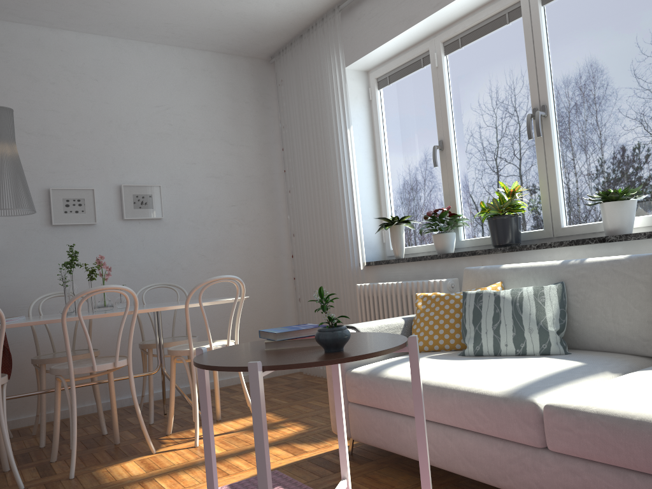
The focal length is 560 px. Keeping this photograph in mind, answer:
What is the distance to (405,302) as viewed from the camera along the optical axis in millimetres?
3608

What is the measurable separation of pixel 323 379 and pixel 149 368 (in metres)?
1.52

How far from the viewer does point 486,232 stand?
11.9ft

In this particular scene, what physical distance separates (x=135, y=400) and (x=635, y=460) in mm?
2418

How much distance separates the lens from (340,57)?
13.9 feet

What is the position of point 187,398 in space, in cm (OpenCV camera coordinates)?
(-83, 87, 340)

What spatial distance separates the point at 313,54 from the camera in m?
4.56

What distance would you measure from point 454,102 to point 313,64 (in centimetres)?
133

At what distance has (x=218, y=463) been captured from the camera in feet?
9.08

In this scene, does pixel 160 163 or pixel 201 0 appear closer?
pixel 201 0

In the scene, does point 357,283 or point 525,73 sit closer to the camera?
point 525,73

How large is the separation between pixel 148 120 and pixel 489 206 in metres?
2.88

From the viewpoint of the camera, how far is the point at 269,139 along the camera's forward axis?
5.22 m

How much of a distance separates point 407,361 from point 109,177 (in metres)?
3.00

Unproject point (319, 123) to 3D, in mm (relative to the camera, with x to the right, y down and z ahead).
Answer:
(-49, -1055, 4539)

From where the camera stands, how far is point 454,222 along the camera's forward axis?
3.73 meters

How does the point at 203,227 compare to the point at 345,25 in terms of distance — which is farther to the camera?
the point at 203,227

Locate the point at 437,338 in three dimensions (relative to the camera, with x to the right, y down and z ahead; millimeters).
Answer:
(526, 398, 2672)

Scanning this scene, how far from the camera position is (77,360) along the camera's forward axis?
3197 millimetres

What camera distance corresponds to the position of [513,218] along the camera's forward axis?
320 centimetres

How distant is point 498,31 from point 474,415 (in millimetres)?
2507

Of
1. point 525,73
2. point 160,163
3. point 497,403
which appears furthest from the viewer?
point 160,163

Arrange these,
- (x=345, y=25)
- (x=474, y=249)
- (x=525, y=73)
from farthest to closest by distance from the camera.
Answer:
(x=345, y=25)
(x=474, y=249)
(x=525, y=73)
